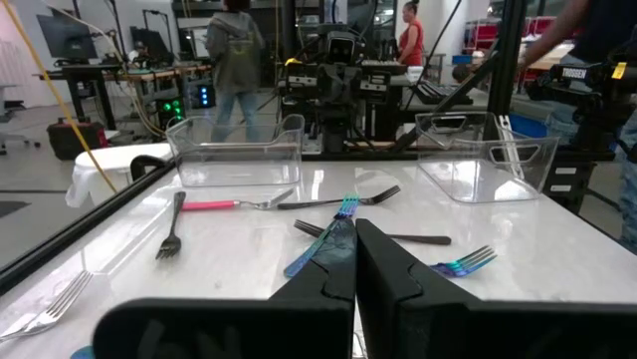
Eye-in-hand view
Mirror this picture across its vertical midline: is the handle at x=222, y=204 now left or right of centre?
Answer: Right.
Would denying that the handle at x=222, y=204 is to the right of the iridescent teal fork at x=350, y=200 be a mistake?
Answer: No.
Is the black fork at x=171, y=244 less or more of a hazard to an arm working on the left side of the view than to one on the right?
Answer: More.
